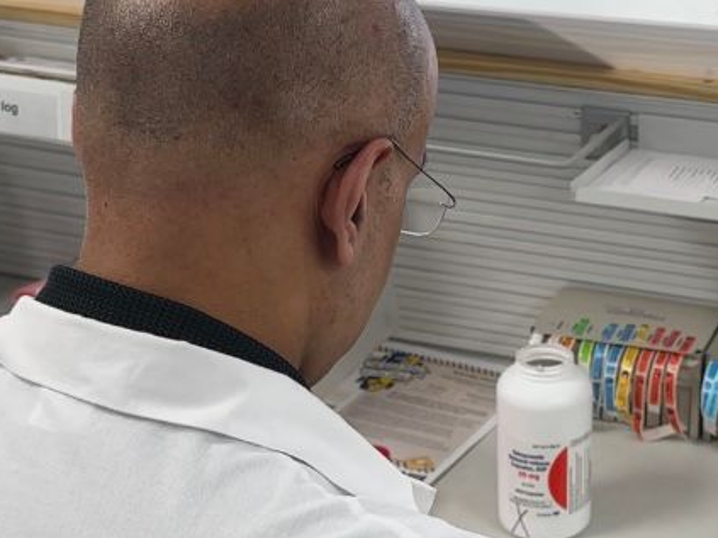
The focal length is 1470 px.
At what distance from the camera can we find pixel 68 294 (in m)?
0.90

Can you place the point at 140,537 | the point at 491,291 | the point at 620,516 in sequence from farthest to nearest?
the point at 491,291 → the point at 620,516 → the point at 140,537

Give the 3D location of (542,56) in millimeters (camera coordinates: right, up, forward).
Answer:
(212, 246, 1703)

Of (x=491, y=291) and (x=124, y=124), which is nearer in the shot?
(x=124, y=124)

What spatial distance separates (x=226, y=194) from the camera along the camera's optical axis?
33.8 inches

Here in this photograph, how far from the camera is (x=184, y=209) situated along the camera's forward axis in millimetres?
863

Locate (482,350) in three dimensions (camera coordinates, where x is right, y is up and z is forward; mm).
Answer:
(163, -107, 1930)

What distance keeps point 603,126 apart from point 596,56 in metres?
0.08

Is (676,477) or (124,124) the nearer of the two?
(124,124)

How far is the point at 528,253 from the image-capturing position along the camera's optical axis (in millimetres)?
1834

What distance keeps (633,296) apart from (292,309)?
0.96 m

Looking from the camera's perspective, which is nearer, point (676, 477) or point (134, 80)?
point (134, 80)

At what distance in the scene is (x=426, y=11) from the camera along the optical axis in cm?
162

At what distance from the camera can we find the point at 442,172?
1.85 metres

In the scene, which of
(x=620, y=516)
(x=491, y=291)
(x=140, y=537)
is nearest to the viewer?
(x=140, y=537)

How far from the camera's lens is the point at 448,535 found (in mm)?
881

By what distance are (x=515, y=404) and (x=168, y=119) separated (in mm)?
696

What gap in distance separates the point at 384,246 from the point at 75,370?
21 cm

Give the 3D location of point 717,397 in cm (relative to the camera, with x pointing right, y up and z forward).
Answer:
(40, -15, 162)

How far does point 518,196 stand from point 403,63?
910mm

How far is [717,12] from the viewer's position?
153 cm

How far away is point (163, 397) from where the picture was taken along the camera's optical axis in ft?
2.77

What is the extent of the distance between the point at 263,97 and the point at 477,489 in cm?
87
